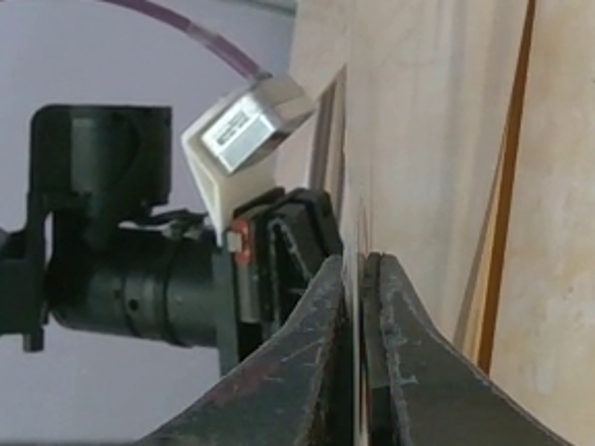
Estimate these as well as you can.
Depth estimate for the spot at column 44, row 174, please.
18.0 inches

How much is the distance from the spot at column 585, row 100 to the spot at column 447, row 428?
12.0 inches

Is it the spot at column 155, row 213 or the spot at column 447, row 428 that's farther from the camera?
the spot at column 155, row 213

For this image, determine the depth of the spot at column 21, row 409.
34.3 inches

